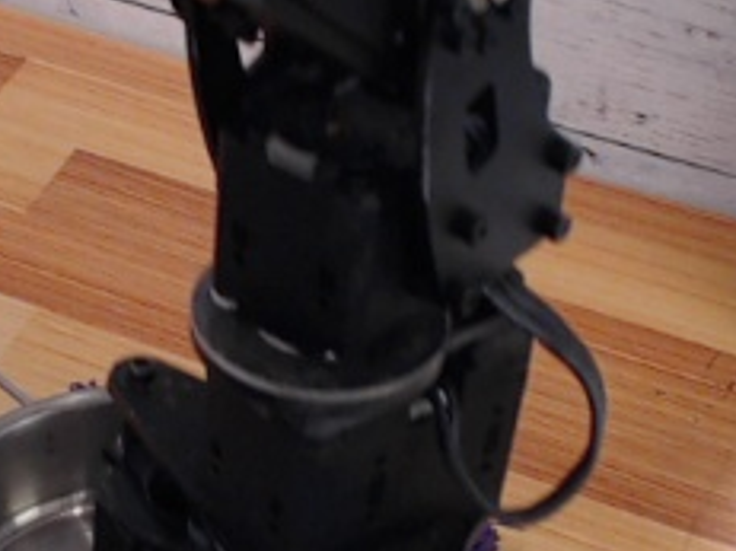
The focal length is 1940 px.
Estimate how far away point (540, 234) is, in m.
0.29
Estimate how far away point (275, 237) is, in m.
0.28
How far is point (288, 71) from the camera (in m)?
0.29
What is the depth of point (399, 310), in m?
0.29
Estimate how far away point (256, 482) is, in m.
0.31
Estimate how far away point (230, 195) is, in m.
0.28
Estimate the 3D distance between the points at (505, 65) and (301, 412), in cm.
5.9
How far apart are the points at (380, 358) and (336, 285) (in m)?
0.02
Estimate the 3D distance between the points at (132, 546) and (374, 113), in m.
0.10
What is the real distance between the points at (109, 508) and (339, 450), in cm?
6.7
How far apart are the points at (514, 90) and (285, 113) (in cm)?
3.3
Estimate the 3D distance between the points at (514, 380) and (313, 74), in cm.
6.3
